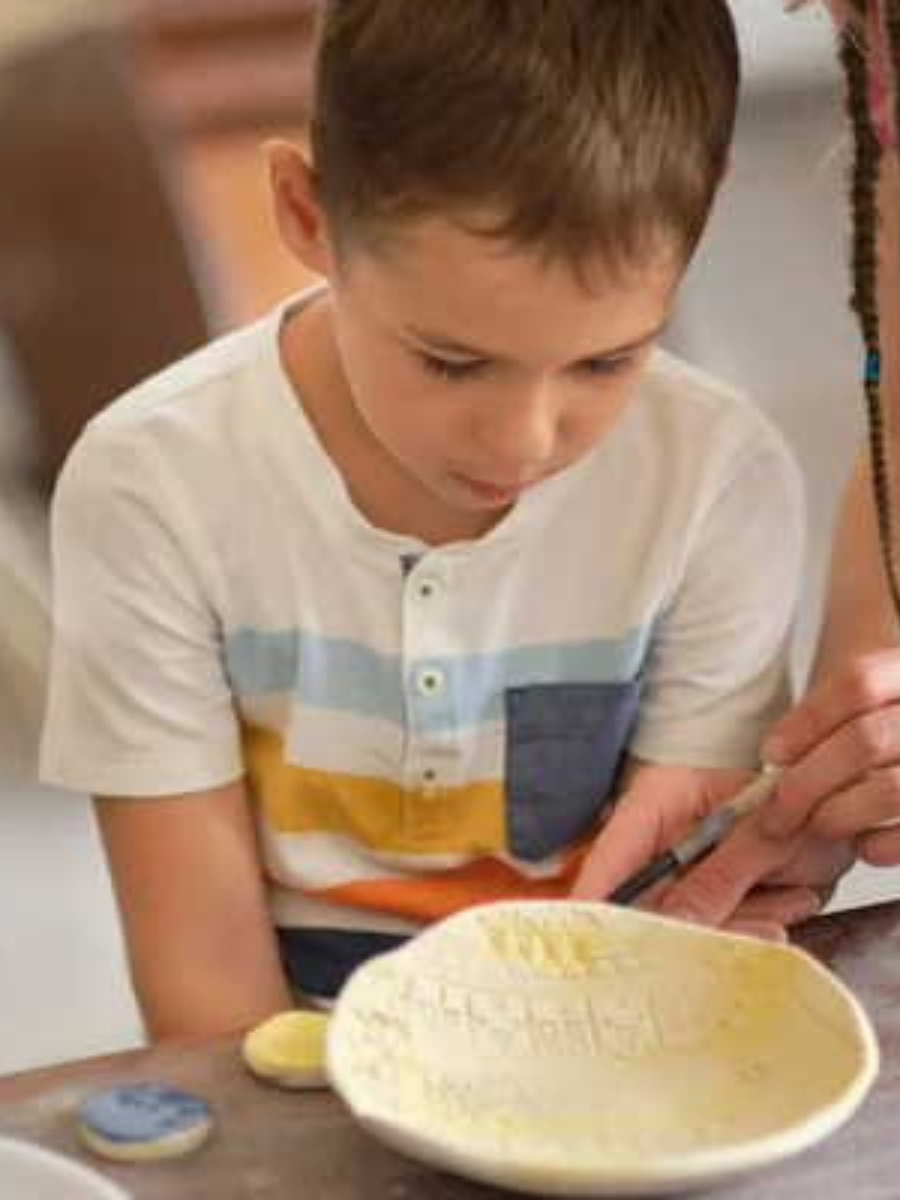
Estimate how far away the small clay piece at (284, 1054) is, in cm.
94.8
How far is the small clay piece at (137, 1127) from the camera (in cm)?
90.4
